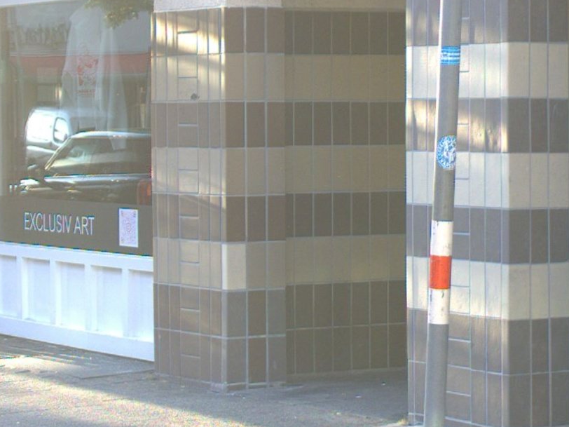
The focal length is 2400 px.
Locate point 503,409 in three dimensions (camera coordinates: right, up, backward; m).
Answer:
(0.98, -0.87, -10.80)

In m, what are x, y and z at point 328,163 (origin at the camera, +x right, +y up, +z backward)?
(0.25, 0.27, -13.32)

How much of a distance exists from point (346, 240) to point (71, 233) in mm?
2489

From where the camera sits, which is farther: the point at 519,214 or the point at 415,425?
the point at 415,425

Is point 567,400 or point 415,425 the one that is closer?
point 567,400

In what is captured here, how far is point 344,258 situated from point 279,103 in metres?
1.06

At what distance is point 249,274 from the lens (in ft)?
42.0

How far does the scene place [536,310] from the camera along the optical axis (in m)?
10.7

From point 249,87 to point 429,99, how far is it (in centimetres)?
175

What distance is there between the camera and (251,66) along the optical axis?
12760mm

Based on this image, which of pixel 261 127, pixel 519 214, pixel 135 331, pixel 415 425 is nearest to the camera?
pixel 519 214

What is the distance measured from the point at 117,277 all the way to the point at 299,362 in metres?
2.15

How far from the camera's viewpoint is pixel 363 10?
13.4 m

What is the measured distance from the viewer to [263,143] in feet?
42.0

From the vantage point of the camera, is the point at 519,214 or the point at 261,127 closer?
the point at 519,214

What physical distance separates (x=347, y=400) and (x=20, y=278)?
3.89 meters

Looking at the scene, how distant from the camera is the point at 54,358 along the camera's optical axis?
1511cm

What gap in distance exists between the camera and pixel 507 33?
10.7 metres

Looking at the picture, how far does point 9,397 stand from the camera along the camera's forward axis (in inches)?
518

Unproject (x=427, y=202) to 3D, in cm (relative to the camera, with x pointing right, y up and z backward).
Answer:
(81, 6, -1366)

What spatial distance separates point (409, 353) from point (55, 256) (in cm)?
283

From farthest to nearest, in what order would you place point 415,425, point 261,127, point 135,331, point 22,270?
point 22,270, point 135,331, point 261,127, point 415,425

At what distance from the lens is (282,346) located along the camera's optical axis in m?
12.9
